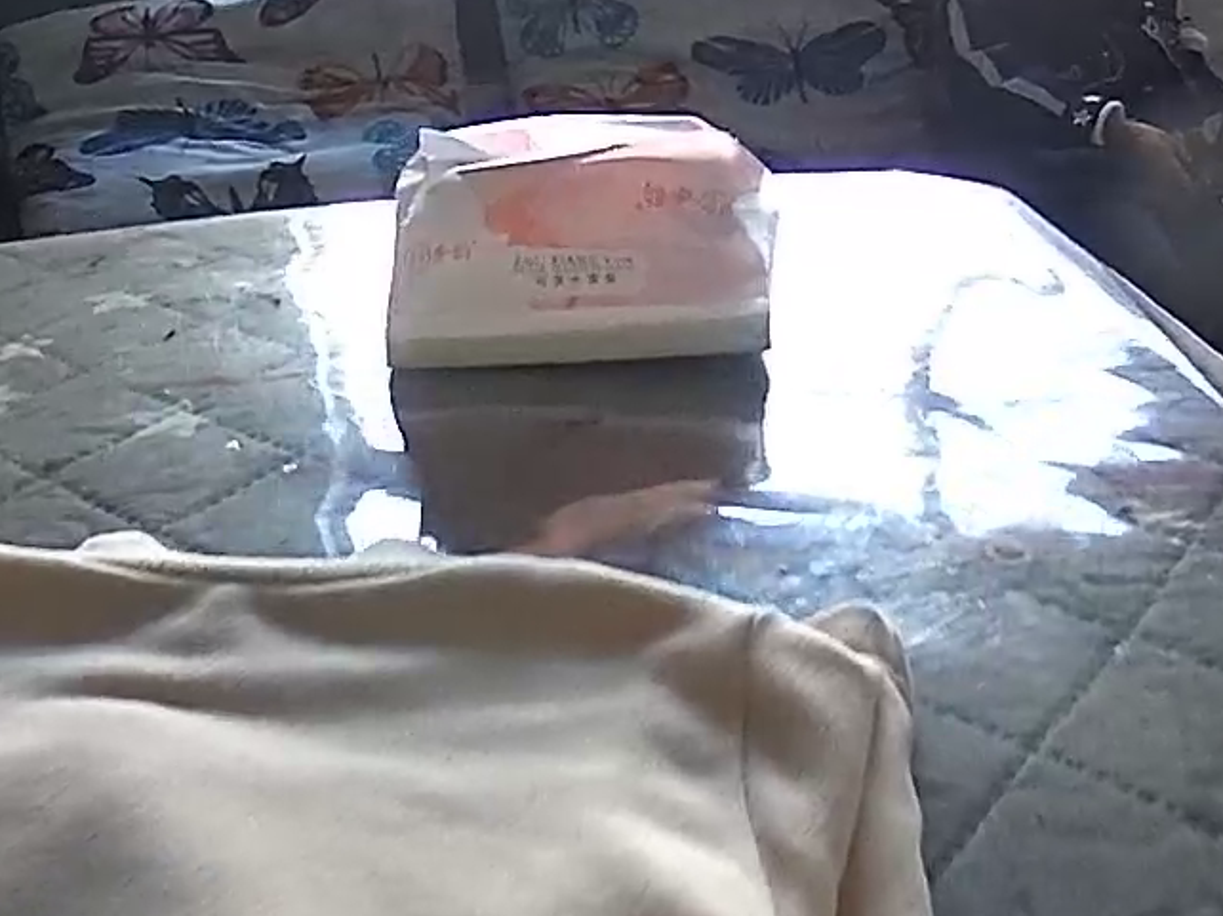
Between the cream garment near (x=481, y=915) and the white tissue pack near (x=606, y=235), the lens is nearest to the cream garment.
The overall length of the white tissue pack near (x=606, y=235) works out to 11.4 cm.
